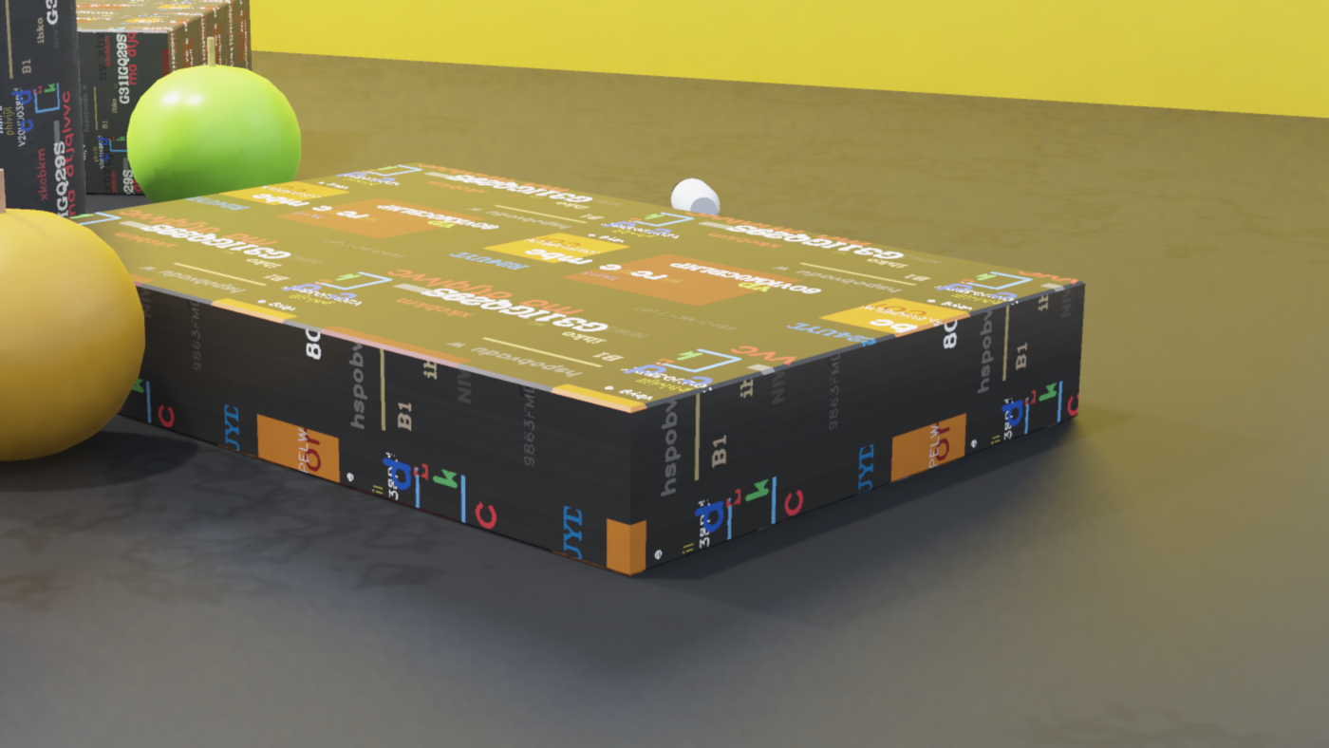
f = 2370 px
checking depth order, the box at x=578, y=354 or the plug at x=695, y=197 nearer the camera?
the box
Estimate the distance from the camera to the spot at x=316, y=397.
54.9 cm
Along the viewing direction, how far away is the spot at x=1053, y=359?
59.9 cm
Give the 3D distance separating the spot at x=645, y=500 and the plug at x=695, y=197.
36.7 cm
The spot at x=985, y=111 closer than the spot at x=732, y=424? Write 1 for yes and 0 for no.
0
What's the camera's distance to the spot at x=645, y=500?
49.0 cm
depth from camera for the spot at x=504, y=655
44.8 cm
